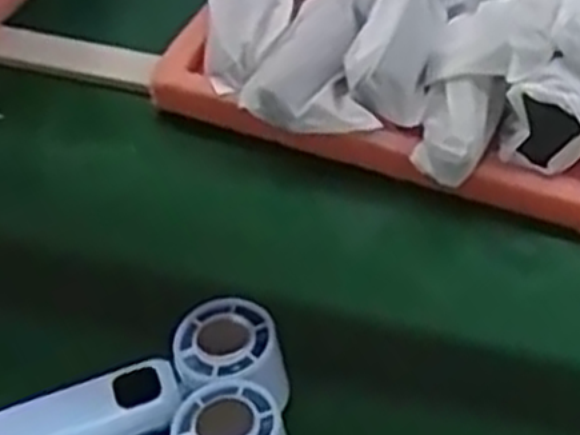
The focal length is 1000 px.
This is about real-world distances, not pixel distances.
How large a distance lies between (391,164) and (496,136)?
7.8cm

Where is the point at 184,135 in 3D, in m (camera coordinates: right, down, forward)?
(-0.079, -0.062, 0.769)

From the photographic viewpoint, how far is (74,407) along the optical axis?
1.791ft

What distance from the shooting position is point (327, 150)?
28.23 inches

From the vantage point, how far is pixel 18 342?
2.184 feet

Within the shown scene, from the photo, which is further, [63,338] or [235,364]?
[63,338]

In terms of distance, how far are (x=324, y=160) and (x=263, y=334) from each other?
0.217 m

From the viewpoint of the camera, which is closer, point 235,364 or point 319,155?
point 235,364

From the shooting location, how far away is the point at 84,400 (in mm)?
547

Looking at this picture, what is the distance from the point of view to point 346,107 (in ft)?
2.341

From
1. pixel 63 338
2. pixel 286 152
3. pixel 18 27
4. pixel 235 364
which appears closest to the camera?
pixel 235 364

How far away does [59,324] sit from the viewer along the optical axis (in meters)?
0.671

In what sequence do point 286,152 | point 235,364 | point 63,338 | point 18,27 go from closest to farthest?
point 235,364
point 63,338
point 286,152
point 18,27

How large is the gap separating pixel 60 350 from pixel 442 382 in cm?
25.4

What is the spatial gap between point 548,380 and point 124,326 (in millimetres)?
285

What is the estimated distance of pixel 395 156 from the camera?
70.5 cm

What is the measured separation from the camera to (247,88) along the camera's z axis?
2.286ft

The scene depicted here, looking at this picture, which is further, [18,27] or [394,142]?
[18,27]

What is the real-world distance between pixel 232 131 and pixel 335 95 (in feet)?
0.259

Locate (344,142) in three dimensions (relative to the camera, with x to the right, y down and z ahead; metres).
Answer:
(0.039, -0.053, 0.710)

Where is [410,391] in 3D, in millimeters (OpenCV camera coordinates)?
(69, 99, 570)

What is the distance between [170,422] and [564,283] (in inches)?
12.67

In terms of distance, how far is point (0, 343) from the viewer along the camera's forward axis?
2.183 ft
